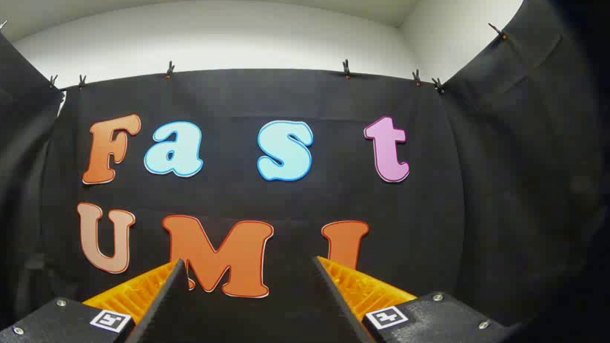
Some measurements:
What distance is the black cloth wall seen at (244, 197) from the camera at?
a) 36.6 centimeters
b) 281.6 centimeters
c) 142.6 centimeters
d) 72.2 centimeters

d)

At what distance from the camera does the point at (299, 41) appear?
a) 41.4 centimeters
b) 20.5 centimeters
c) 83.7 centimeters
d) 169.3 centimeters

d)

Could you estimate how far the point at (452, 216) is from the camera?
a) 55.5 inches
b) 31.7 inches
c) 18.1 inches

b)

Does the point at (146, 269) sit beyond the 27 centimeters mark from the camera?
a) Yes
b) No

a)

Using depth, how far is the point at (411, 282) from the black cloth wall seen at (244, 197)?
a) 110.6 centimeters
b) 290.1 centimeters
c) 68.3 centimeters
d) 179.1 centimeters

c)

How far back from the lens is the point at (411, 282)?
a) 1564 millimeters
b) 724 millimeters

b)

